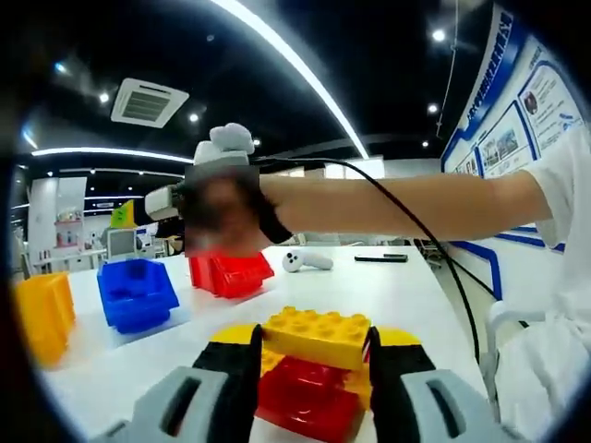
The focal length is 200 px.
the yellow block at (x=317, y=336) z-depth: 0.3 feet
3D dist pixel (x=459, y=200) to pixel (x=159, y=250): 13.3 feet
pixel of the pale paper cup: not in this picture
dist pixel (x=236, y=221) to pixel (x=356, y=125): 12.4 feet
